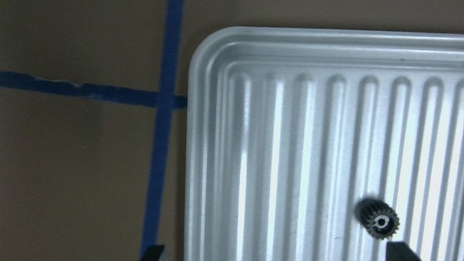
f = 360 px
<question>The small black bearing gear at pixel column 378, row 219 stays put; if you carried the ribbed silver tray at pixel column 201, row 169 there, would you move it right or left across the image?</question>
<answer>Right.</answer>
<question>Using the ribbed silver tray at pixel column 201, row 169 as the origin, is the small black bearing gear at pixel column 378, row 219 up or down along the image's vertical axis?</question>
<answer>Down.</answer>
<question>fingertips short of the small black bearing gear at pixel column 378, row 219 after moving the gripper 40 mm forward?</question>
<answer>Yes.</answer>
